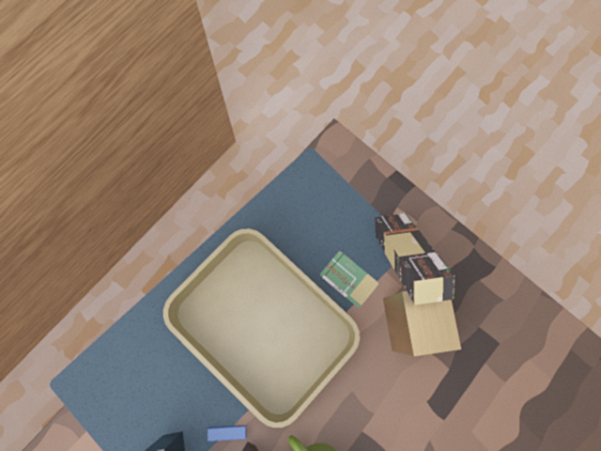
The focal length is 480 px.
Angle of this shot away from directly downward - 12 deg
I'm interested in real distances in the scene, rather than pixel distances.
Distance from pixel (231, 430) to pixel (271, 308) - 0.196 m
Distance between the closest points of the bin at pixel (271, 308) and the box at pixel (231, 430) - 0.031 m
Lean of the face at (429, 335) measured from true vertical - 90 deg
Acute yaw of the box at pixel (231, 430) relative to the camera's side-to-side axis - 3 deg
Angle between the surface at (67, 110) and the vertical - 0 deg
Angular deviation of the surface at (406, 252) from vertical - 36 deg
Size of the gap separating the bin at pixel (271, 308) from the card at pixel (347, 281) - 0.024 m
